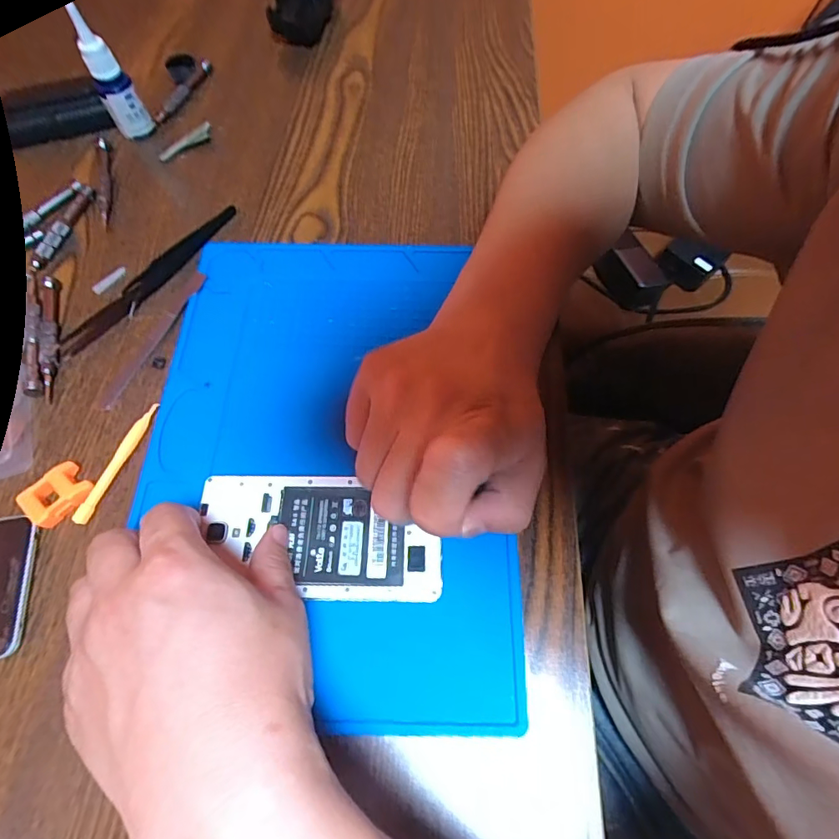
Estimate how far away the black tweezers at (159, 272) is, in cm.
35.4
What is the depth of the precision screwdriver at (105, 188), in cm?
39.3
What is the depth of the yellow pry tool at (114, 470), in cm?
29.4
